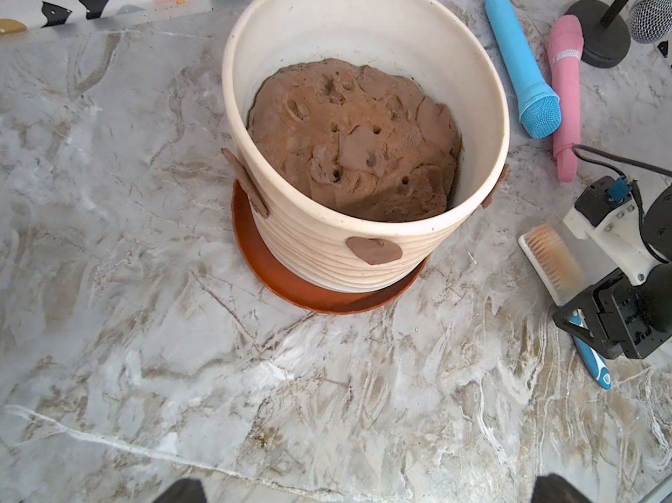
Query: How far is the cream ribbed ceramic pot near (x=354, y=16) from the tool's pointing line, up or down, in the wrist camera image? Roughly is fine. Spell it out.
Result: one hundred forty-three millimetres up
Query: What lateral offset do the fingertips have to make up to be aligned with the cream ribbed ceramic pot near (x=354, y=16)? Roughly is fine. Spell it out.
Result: fourteen millimetres to the left
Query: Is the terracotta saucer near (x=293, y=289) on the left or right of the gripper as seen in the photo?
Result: left
